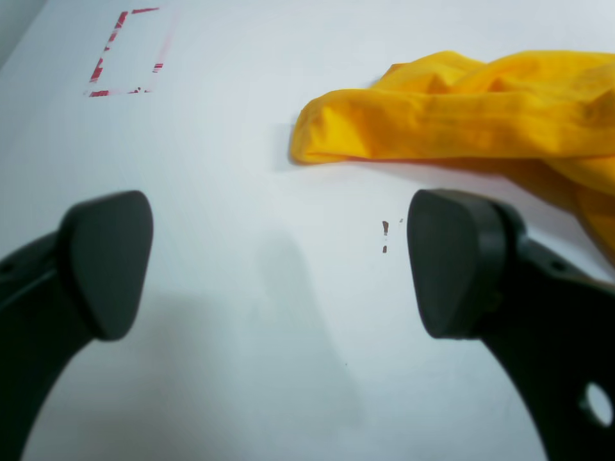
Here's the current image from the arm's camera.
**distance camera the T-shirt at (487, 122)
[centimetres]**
21.5 cm

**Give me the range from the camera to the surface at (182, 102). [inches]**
13.4 in

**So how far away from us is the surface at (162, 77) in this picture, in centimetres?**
36.8 cm

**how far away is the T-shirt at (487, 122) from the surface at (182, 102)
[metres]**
0.271 m

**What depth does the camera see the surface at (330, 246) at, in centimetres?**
23.9 cm

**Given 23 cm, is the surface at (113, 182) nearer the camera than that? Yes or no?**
no

